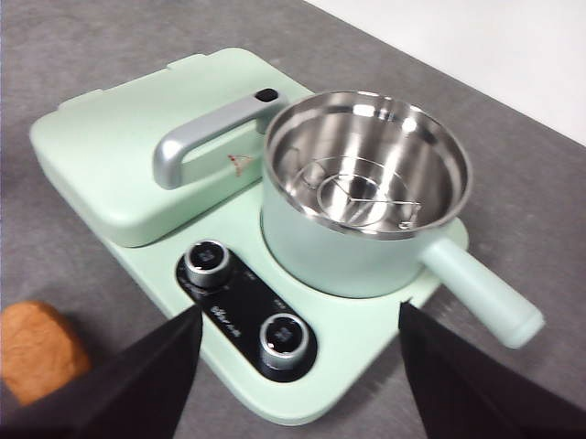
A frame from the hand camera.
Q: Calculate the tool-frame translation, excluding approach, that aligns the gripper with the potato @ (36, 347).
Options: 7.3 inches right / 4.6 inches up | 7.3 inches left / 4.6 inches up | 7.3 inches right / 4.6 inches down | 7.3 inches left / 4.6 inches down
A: 7.3 inches left / 4.6 inches down
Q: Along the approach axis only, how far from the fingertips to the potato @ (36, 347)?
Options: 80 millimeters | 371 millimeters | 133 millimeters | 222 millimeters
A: 133 millimeters
